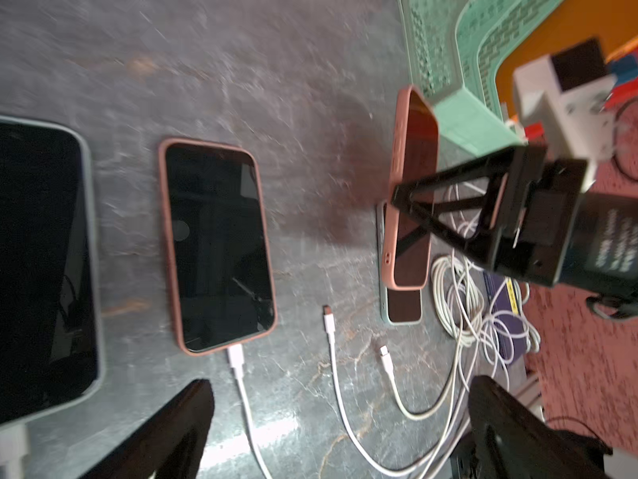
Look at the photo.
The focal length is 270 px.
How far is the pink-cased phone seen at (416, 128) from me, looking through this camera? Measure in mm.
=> 226 mm
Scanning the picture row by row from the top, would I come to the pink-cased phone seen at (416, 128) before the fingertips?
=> Yes
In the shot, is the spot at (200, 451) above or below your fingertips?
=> Below
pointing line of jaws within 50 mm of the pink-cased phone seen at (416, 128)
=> No
